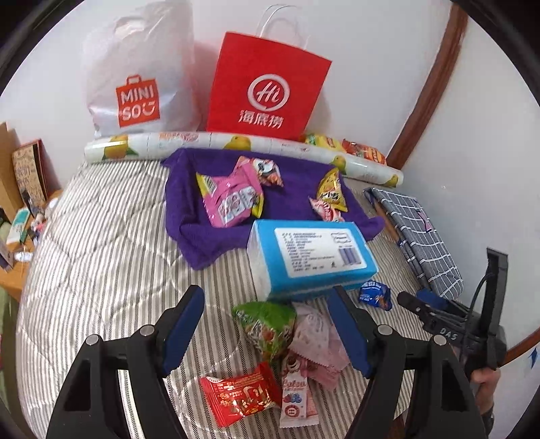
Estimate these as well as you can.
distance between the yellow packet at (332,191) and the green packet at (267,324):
29 centimetres
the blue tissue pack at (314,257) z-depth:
23 centimetres
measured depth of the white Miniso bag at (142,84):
24 centimetres
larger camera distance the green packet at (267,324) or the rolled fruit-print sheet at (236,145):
The rolled fruit-print sheet
